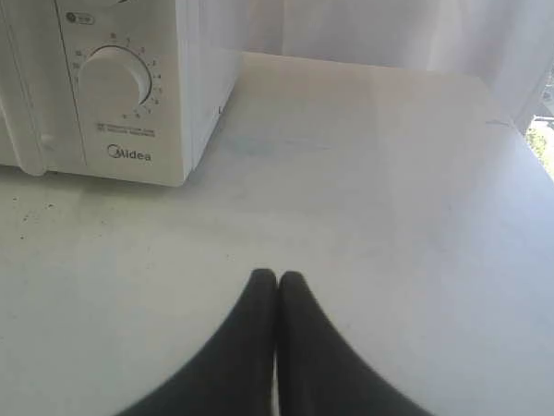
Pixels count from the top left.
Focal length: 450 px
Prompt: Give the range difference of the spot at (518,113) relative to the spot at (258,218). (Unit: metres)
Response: The depth of the spot at (518,113) minus the depth of the spot at (258,218) comes out to 0.390 m.

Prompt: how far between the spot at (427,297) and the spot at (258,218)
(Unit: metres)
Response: From the spot at (427,297) to the spot at (258,218) it is 0.150 m.

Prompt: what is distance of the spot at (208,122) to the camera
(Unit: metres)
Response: In camera coordinates, the spot at (208,122) has a depth of 0.453 m.

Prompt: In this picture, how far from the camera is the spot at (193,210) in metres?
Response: The spot at (193,210) lies at roughly 0.400 m from the camera.

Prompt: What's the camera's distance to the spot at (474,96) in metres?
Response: The camera sees the spot at (474,96) at a depth of 0.643 m.

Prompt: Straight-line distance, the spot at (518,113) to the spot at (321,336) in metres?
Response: As the crow flies, the spot at (518,113) to the spot at (321,336) is 0.834 m.

